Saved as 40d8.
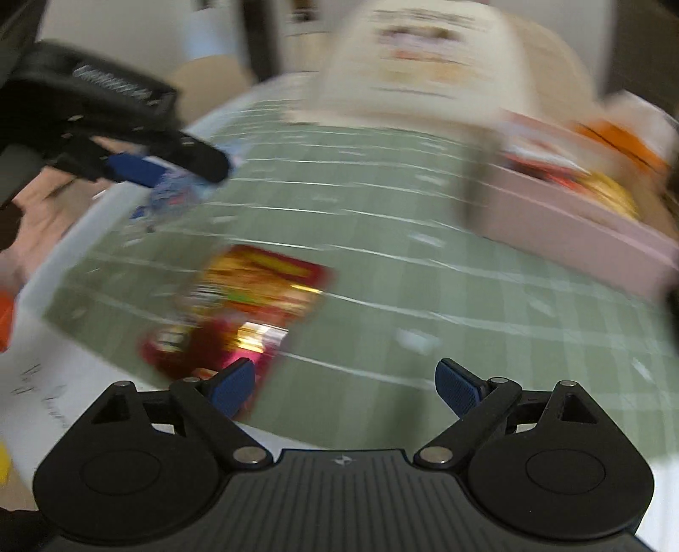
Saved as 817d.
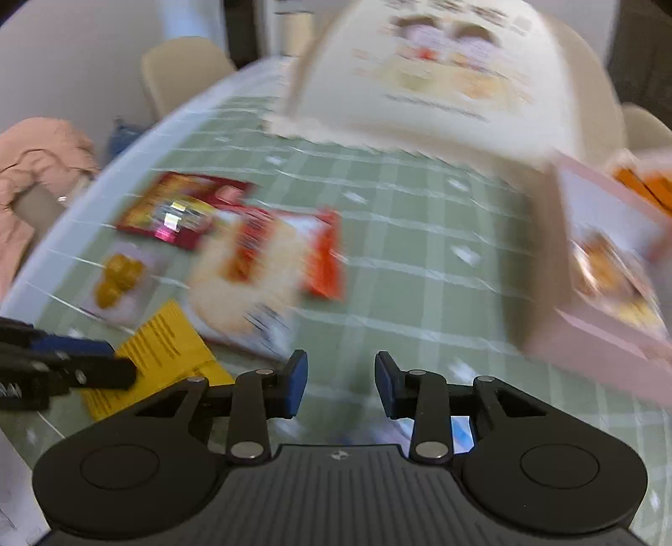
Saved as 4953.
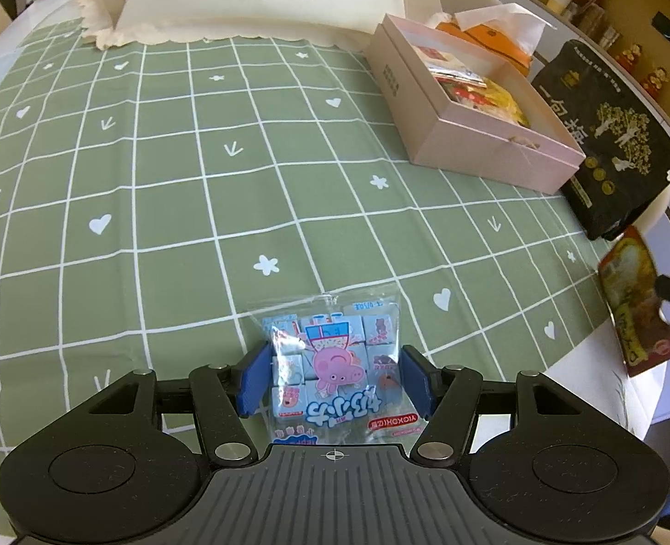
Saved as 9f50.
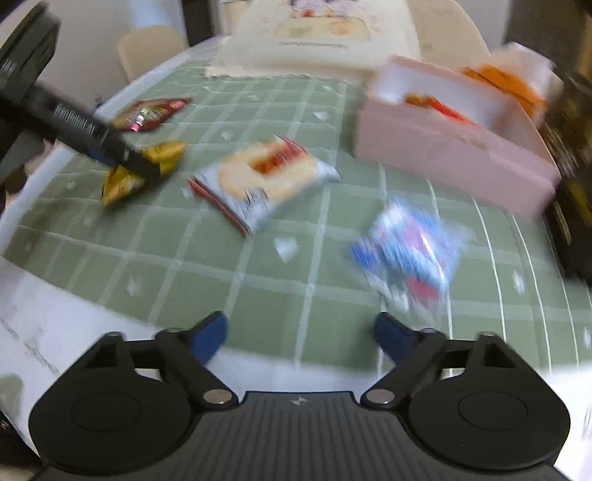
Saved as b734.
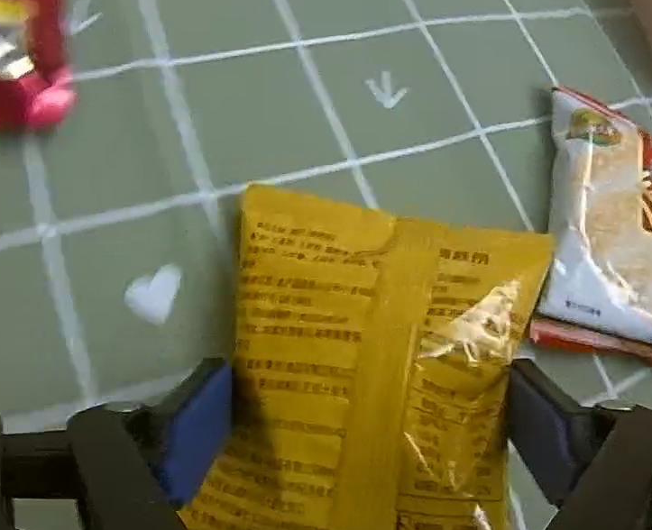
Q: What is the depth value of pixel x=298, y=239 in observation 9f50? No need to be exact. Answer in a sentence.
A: Measured from the camera, pixel x=298, y=239 in observation 9f50 is 20 cm away.
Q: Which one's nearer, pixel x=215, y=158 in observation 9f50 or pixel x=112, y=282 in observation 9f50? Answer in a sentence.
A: Comparing pixel x=215, y=158 in observation 9f50 and pixel x=112, y=282 in observation 9f50, the smaller distance from the camera belongs to pixel x=112, y=282 in observation 9f50.
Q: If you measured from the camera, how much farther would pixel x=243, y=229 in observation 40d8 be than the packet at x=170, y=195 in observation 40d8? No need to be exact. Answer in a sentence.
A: The depth gap between the packet at x=170, y=195 in observation 40d8 and the farther pixel x=243, y=229 in observation 40d8 is 12 cm.
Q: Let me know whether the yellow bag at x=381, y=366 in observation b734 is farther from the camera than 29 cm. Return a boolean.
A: False
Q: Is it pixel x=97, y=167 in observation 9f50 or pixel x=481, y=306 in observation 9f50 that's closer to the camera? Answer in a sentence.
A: Between pixel x=97, y=167 in observation 9f50 and pixel x=481, y=306 in observation 9f50, the one closer to the camera is pixel x=481, y=306 in observation 9f50.
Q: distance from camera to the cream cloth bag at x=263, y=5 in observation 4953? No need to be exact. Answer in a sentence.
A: The camera sees the cream cloth bag at x=263, y=5 in observation 4953 at a depth of 30 cm.
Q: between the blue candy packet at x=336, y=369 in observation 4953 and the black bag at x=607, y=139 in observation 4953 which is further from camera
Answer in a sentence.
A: Between the black bag at x=607, y=139 in observation 4953 and the blue candy packet at x=336, y=369 in observation 4953, the one that lies farther from the camera is the black bag.
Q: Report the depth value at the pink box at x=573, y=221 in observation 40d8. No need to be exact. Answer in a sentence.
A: Looking through the camera, the pink box at x=573, y=221 in observation 40d8 is about 19 cm away.
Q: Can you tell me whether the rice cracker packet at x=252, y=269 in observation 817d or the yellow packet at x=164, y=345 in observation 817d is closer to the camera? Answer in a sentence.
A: In the depth comparison of the rice cracker packet at x=252, y=269 in observation 817d and the yellow packet at x=164, y=345 in observation 817d, the closer one is the yellow packet.
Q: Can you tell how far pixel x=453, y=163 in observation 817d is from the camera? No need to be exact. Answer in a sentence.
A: The camera is separated from pixel x=453, y=163 in observation 817d by 32 cm.
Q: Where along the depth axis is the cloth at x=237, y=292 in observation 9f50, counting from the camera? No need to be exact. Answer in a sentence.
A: Looking through the camera, the cloth at x=237, y=292 in observation 9f50 is about 18 cm away.
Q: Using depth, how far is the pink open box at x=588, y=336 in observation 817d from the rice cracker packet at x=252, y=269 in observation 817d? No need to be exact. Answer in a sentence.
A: The 3D distance between the pink open box at x=588, y=336 in observation 817d and the rice cracker packet at x=252, y=269 in observation 817d comes to 22 cm.
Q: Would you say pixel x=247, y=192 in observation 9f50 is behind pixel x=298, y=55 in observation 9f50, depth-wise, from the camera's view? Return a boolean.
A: False
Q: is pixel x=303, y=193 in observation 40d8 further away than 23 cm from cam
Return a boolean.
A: True
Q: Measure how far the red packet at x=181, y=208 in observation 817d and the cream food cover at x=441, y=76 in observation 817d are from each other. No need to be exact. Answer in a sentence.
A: A string stretched from the red packet at x=181, y=208 in observation 817d to the cream food cover at x=441, y=76 in observation 817d would measure 31 cm.
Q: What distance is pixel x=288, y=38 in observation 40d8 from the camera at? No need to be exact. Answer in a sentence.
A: The camera sees pixel x=288, y=38 in observation 40d8 at a depth of 272 cm.
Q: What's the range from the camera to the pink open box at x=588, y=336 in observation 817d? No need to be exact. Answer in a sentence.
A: The camera is separated from the pink open box at x=588, y=336 in observation 817d by 15 cm.
